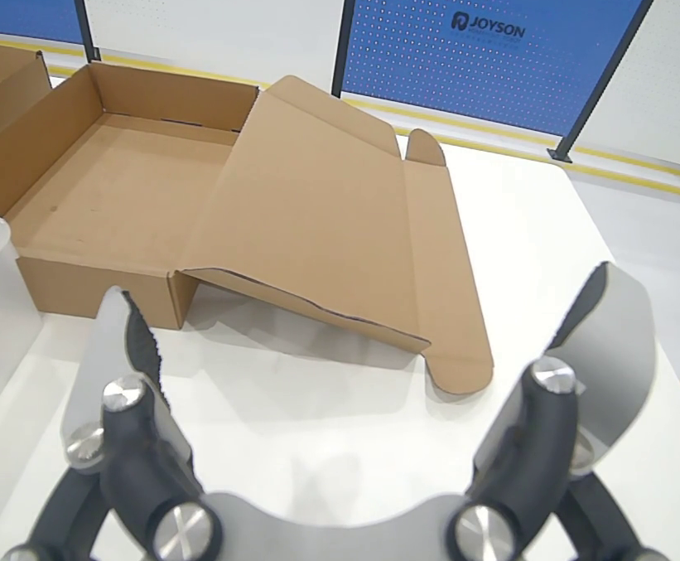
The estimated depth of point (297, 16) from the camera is 205.8 cm.
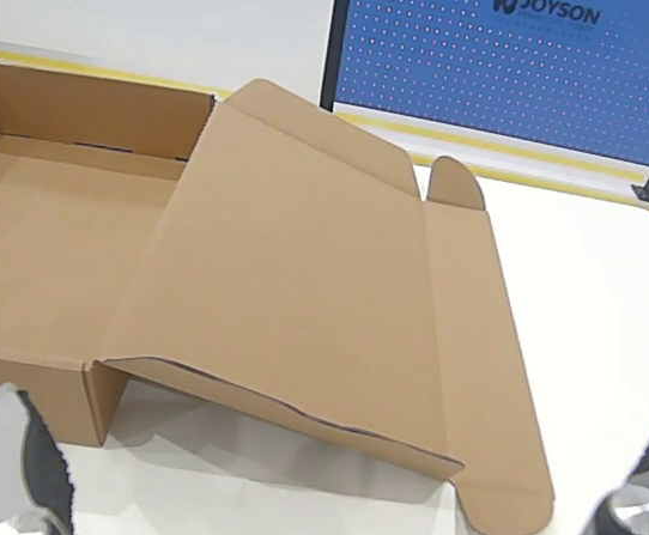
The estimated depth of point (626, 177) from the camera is 255.7 cm.
